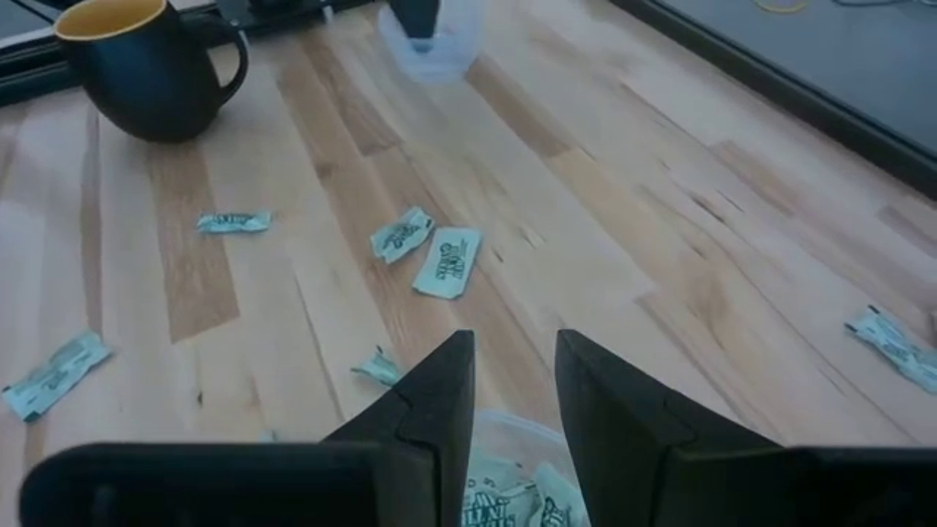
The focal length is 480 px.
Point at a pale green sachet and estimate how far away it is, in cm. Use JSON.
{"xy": [441, 280], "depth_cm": 33.7}
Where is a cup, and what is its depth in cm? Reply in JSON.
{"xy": [138, 59], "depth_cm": 38.9}
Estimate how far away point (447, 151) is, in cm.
42.4
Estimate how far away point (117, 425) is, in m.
0.287
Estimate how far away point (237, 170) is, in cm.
42.6
